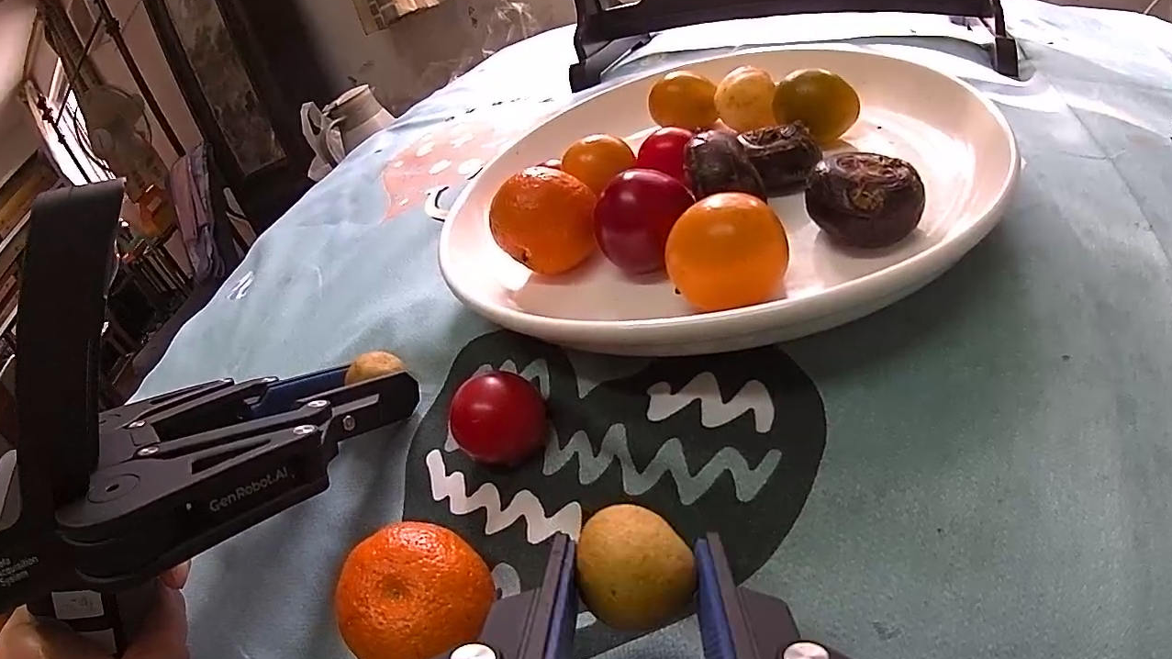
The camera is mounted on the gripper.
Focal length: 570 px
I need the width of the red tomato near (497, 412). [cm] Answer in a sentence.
The breadth of the red tomato near (497, 412) is about 3.1 cm.
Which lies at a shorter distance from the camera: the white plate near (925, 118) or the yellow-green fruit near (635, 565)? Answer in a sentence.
From the camera's viewpoint, the closer of the white plate near (925, 118) and the yellow-green fruit near (635, 565) is the yellow-green fruit.
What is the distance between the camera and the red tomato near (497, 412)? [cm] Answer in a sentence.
The image puts the red tomato near (497, 412) at a depth of 17.0 cm.
